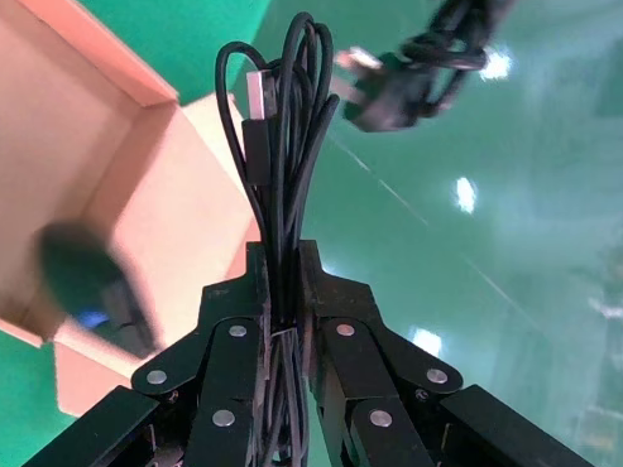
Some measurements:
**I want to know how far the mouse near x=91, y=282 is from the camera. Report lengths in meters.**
Roughly 0.410 m from the viewpoint.

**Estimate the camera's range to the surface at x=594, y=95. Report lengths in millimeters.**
I'd say 3045 mm.

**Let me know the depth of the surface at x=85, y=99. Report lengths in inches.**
Roughly 18.1 in.

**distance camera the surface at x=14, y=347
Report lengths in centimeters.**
41.8 cm, roughly.

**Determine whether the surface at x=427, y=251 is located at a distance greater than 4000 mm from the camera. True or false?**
false

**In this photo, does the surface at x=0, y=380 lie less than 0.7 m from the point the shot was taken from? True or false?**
true

